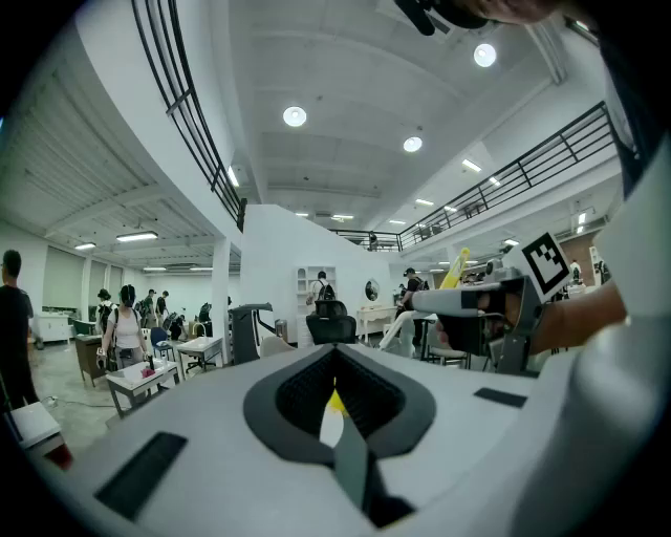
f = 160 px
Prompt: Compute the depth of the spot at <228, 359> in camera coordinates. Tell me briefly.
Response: 2.33 meters from the camera.

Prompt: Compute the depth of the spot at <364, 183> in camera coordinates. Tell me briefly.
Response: 6.53 meters from the camera.

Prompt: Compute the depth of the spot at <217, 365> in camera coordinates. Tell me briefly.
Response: 2.21 meters from the camera.

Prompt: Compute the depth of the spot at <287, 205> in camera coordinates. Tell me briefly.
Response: 7.56 meters from the camera.

